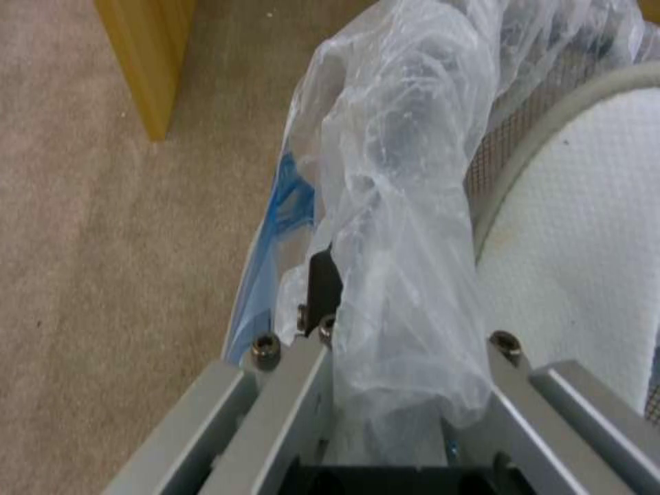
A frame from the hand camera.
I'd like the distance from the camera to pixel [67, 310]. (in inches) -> Pixel [67, 310] appears at a camera distance of 17.5 in.
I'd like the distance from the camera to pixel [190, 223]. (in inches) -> Pixel [190, 223] appears at a camera distance of 20.2 in.
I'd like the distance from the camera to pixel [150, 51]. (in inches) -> Pixel [150, 51] appears at a camera distance of 20.4 in.
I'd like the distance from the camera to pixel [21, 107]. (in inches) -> Pixel [21, 107] appears at a camera distance of 22.7 in.
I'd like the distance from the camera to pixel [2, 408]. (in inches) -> Pixel [2, 408] appears at a camera distance of 15.4 in.
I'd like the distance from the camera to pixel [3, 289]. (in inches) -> Pixel [3, 289] appears at a camera distance of 17.7 in.
